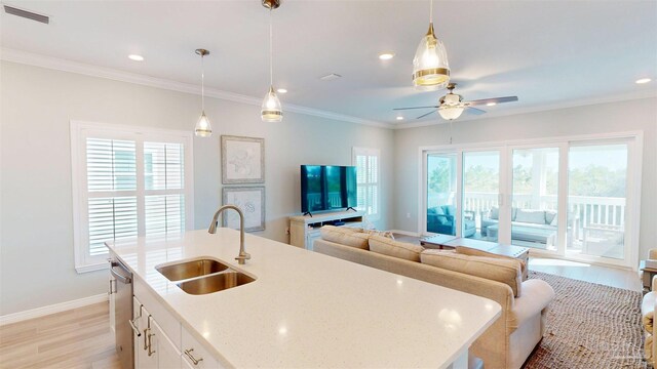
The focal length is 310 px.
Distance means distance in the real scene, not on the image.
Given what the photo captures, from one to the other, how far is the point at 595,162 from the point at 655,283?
3022 millimetres

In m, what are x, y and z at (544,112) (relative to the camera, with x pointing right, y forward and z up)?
(3.81, 5.38, 1.27)

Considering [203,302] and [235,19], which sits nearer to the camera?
[203,302]

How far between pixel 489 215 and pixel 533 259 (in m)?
1.19

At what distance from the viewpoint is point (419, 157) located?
23.3 ft

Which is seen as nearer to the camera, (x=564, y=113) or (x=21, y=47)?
(x=21, y=47)

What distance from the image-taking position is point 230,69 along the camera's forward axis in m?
3.52

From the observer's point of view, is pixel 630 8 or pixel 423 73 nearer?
pixel 423 73

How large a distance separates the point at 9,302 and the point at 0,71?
7.54ft

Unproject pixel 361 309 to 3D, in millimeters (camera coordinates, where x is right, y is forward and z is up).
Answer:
(143, 1309, -534)

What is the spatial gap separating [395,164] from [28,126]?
6.53 meters

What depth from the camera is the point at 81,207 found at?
11.1 ft

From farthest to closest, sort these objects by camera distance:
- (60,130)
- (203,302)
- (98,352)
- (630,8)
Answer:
1. (60,130)
2. (98,352)
3. (630,8)
4. (203,302)

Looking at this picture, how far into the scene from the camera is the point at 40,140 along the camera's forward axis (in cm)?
319

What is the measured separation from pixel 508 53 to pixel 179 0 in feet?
9.89

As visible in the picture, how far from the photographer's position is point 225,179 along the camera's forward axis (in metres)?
4.55

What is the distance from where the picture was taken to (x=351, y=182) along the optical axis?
619cm

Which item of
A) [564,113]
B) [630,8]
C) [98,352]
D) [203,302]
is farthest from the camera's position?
[564,113]

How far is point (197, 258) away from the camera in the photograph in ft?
6.95

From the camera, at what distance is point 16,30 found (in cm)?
258

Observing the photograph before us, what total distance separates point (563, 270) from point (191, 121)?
5.93m

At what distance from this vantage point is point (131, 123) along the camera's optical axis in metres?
3.73

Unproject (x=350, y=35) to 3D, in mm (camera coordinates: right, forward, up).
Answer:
(193, 2668, 1304)
